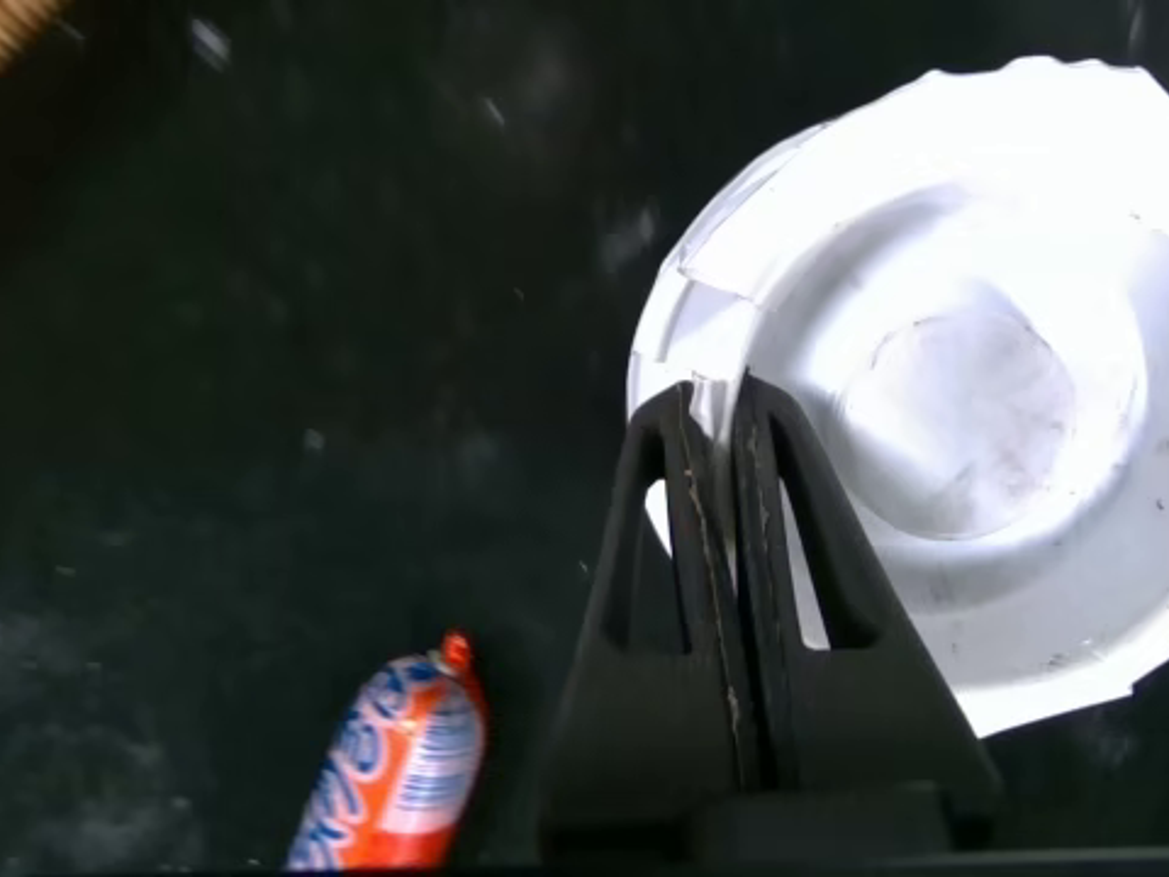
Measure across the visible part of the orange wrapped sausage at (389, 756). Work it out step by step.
Actual size ≈ 2.8 cm
Edges: (337, 737), (471, 788)
Size in pixels = √((471 - 337)² + (788 - 737)²) = 143 px
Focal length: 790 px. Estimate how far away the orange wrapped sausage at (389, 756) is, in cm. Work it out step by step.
Depth = focal length · actual size / size in pixels = 790 · 2.8 / 143 = 15.5 cm
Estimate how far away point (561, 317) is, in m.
0.158
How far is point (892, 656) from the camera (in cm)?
7.9
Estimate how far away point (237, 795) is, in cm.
17.5
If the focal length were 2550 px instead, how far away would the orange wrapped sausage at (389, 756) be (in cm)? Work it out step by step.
Depth = focal length · actual size / size in pixels = 2550 · 2.8 / 143 = 49.9 cm
